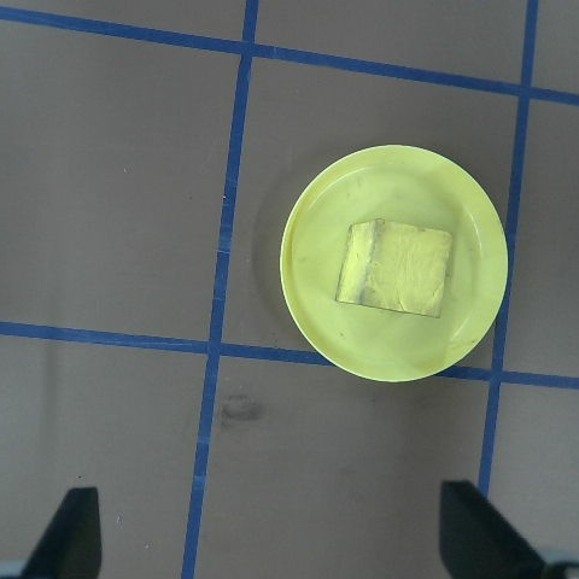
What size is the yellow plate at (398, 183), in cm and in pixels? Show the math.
Actual size ≈ 18.4 cm
Edge pixels: (341, 159), (446, 367)
Size in pixels = √((446 - 341)² + (367 - 159)²) = 233 px
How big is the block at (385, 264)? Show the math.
Actual size ≈ 7.3 cm
Edge pixels: (345, 258), (445, 275)
Size in pixels = √((445 - 345)² + (275 - 258)²) = 101 px
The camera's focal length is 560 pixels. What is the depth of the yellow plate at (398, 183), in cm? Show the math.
Depth = focal length × actual size / size in pixels = 560 × 18.4 / 233 = 44.2 cm
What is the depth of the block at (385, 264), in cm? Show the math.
Depth = focal length × actual size / size in pixels = 560 × 7.3 / 101 = 40.5 cm
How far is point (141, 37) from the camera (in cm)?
43.0
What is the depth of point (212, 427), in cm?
44.0
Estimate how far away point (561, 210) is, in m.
0.467
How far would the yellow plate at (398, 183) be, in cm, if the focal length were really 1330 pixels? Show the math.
Depth = focal length × actual size / size in pixels = 1330 × 18.4 / 233 = 105.0 cm
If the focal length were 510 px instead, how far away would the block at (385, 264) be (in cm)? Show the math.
Depth = focal length × actual size / size in pixels = 510 × 7.3 / 101 = 36.9 cm
